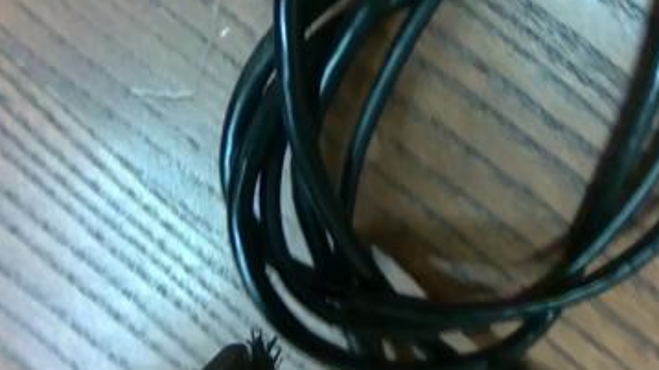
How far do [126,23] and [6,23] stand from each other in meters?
0.027

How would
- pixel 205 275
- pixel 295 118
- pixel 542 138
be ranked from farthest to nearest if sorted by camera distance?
1. pixel 205 275
2. pixel 542 138
3. pixel 295 118

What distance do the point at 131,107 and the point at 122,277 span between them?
0.041 metres

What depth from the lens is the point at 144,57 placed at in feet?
0.428

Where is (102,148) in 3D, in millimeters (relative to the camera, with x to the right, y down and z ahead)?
(-50, -8, 138)

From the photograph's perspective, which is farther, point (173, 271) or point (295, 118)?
point (173, 271)

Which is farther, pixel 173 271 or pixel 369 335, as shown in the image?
pixel 173 271

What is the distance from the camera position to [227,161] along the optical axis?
4.59 inches

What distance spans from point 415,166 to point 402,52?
29mm

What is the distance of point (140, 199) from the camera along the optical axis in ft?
0.460

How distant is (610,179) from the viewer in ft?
0.389

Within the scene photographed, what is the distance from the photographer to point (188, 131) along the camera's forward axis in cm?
13.4

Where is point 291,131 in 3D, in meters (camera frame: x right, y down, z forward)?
(-0.006, -0.009, 0.102)

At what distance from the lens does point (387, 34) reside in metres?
0.119

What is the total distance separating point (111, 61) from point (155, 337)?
0.066 metres

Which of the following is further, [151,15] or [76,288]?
[76,288]

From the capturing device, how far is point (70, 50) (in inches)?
5.22

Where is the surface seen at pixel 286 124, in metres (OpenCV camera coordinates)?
(-0.007, -0.010, 0.102)

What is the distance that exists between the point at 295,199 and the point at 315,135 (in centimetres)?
1.8

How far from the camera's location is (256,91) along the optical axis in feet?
0.372

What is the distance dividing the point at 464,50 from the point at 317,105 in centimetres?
3.4

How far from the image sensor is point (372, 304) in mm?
117

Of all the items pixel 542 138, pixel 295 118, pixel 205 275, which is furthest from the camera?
pixel 205 275
